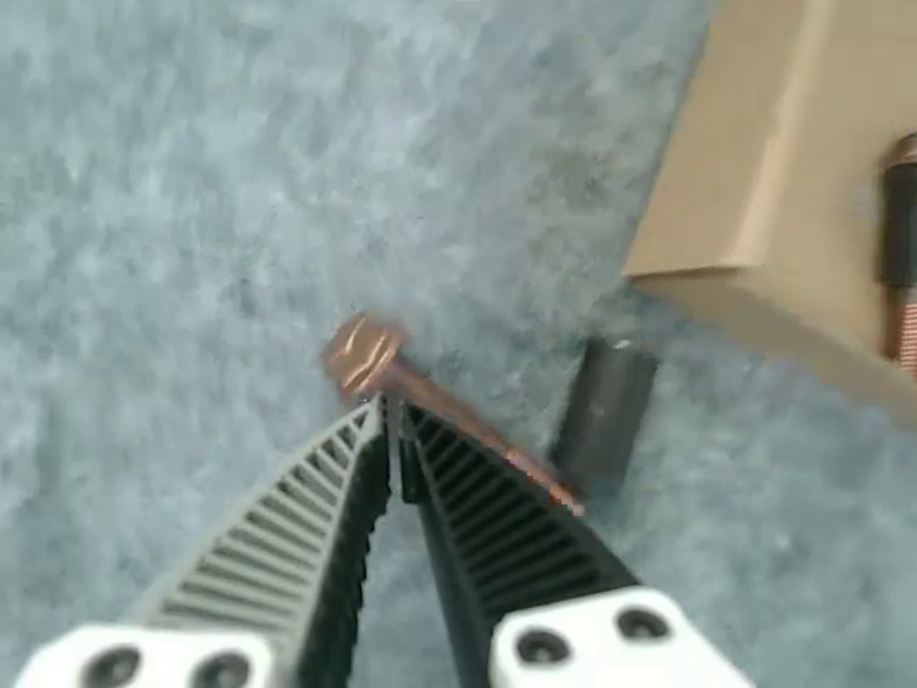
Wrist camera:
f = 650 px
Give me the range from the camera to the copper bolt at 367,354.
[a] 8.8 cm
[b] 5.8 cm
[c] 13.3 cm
c
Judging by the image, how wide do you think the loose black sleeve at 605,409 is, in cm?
1.8 cm
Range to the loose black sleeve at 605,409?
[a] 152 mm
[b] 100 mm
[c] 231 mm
a
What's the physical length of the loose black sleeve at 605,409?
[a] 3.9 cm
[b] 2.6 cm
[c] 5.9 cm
a
